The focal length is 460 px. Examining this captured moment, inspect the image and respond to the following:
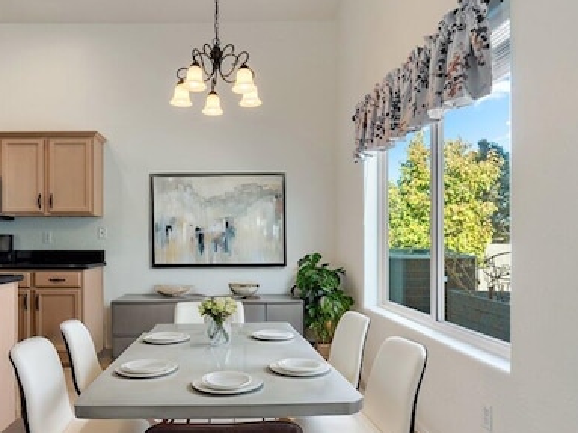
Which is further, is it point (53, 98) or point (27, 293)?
point (53, 98)

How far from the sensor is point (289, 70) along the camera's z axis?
4962mm

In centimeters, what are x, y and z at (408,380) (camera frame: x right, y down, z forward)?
(41, 59, 167)

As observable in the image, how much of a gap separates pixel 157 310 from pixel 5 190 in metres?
1.84

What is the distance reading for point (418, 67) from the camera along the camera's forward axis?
106 inches

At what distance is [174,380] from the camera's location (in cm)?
152

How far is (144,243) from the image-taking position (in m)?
4.58

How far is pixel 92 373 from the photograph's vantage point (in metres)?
2.08

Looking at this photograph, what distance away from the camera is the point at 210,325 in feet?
6.77

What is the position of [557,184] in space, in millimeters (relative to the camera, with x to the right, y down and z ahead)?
(934, -101, 1836)

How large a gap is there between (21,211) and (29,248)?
1.73ft

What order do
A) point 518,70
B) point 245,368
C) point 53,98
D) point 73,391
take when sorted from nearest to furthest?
point 245,368
point 518,70
point 73,391
point 53,98

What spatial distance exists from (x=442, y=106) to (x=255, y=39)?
3.04 meters

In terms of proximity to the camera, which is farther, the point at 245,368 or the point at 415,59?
the point at 415,59

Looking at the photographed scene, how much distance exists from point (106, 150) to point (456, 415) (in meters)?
3.88

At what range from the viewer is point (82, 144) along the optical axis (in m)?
4.17

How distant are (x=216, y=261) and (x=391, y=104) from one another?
239 cm

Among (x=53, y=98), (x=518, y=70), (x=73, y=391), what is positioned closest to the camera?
(x=518, y=70)

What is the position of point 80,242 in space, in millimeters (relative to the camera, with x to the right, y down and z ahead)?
(-2155, 260, 4470)

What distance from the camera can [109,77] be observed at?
183 inches

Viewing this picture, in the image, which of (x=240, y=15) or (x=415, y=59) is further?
(x=240, y=15)

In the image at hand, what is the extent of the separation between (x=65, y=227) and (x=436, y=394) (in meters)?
3.70

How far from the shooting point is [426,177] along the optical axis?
323 cm
